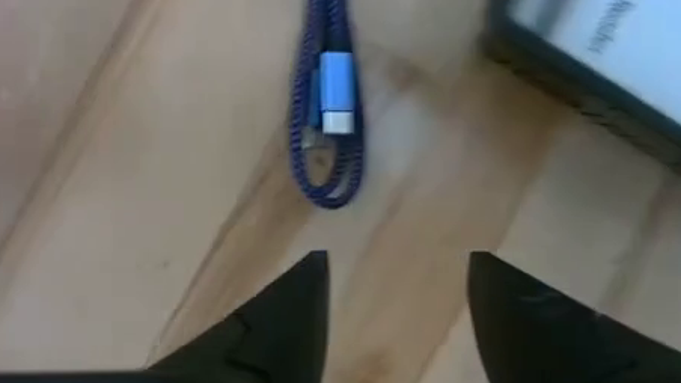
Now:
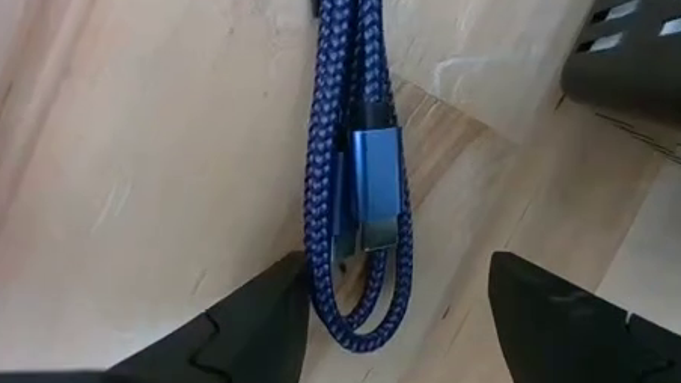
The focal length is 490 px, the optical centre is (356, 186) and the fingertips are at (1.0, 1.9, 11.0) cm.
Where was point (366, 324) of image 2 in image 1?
[334, 192]
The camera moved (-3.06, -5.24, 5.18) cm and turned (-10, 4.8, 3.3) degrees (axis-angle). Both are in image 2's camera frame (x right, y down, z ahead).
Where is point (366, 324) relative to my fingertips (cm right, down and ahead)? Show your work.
Same point in image 1: (334, 192)
Lens distortion: small
Corrected for the turn = (334, 192) rotated by (10, -4.8, -3.3) degrees = (290, 108)
Disparity in y = 108 - 324 = -216 px
Pixels from centre = 108 - 186 = -78 px
Depth = (focal length × move down - pixels from centre × move ahead) / disparity = (490 × (-5.24) - (-78) × 5.18) / (-216) = (-2567.6 - (-404.04)) / (-216) = -2163.56 / (-216) = 10.0 cm
Right of the camera = (x - centre x) × depth / focal length = (366 - 356) × 10.0 / 490 = 0.2 cm
Down from the camera = (y - centre y) × depth / focal length = (324 - 186) × 10.0 / 490 = 2.8 cm
From the fingertips = (right, down, depth) - fingertips = (0.2, 2.8, 10.0) - (1.0, 1.9, 11.0) = (-0.8, 0.9, -1.0) cm
Between the fingers? yes
